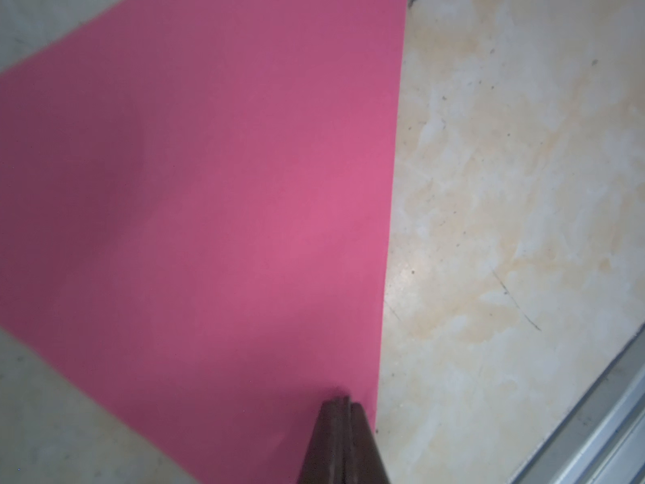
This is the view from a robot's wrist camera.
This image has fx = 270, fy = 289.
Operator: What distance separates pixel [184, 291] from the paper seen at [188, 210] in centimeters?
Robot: 2.3 cm
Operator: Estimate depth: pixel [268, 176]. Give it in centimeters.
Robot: 8.6 cm
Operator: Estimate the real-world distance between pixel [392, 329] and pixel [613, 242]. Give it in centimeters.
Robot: 11.4 cm
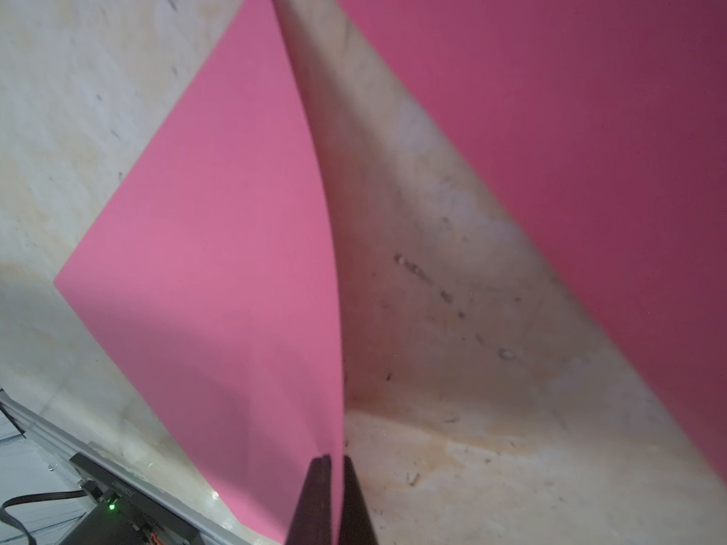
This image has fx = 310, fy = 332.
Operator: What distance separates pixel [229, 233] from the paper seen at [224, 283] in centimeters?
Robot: 1.8 cm
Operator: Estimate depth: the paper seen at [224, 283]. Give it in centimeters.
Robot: 9.4 cm
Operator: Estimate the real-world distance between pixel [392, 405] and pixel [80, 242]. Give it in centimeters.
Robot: 14.4 cm
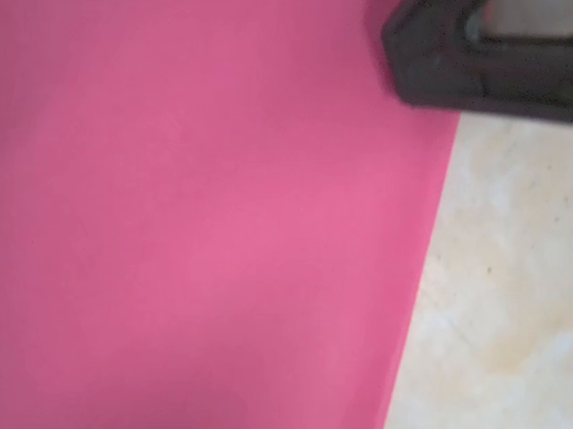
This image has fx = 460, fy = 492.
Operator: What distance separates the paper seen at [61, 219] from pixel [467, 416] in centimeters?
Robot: 9.3 cm
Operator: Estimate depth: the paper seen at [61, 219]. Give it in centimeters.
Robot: 8.1 cm
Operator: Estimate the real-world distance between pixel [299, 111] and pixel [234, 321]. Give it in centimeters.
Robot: 4.0 cm
